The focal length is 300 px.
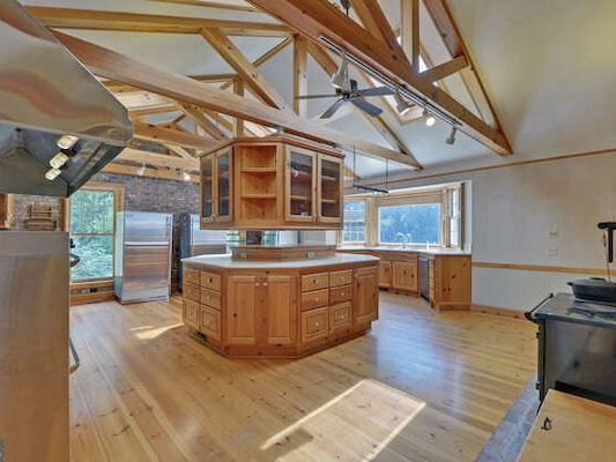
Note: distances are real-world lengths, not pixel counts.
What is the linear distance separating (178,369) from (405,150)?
4.89m

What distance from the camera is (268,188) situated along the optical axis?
3.77 meters

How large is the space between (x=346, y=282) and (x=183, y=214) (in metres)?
4.17

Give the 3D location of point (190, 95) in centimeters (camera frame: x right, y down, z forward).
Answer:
(-109, -125, 279)

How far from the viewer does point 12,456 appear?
3.87 feet

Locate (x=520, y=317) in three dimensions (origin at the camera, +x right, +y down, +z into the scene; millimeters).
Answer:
(3104, 1257, 4442)

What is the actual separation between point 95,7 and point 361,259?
3394 mm

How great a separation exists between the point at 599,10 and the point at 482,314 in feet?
12.6

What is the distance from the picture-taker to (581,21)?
2930mm

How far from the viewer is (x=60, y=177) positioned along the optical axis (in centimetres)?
283

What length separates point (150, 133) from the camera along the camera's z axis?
415cm

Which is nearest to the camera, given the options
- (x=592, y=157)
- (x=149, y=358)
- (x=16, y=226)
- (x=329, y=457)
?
(x=329, y=457)

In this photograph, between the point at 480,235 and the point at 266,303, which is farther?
the point at 480,235

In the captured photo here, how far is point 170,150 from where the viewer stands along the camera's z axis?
21.4 ft

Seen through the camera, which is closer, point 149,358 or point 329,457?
point 329,457

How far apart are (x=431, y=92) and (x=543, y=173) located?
2565 mm

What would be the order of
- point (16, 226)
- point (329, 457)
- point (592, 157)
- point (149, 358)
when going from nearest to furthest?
point (329, 457) < point (149, 358) < point (592, 157) < point (16, 226)

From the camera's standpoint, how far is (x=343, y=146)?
15.0ft

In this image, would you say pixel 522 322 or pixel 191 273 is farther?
pixel 522 322

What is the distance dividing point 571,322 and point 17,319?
261 centimetres

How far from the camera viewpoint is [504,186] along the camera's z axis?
463 centimetres

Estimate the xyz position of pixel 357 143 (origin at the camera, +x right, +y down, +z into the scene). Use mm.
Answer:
(754, -1330, 4614)

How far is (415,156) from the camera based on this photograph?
5.56 metres
